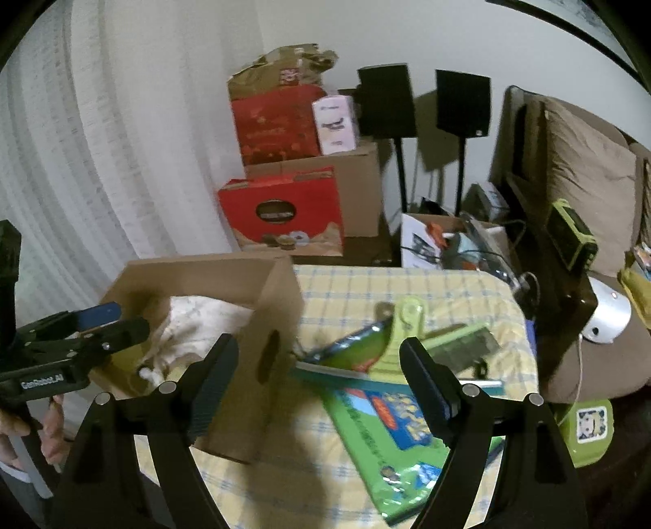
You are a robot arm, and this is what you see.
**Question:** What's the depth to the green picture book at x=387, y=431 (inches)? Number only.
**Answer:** 7.6

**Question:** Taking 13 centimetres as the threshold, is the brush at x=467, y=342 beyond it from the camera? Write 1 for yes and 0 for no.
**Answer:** 1

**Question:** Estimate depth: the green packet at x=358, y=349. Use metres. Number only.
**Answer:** 0.272

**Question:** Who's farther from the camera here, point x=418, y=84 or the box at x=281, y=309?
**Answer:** point x=418, y=84

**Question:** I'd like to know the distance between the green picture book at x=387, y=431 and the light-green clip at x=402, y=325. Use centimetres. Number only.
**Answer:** 11.7

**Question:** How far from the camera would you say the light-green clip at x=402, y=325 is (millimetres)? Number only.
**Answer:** 262

